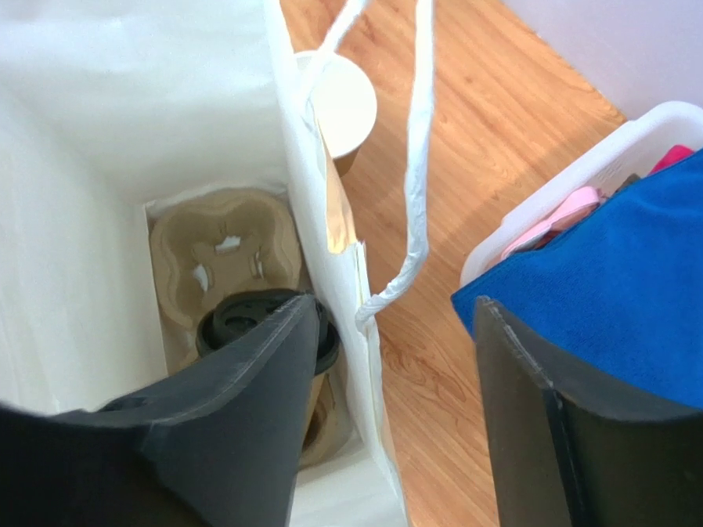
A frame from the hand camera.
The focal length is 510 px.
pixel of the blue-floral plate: blue-floral plate not found
the cardboard carrier near (219, 250) offset left or right of the fingertips (cm): left: 15
lateral gap from the gripper to the bag near (77, 160) (cm): left: 17
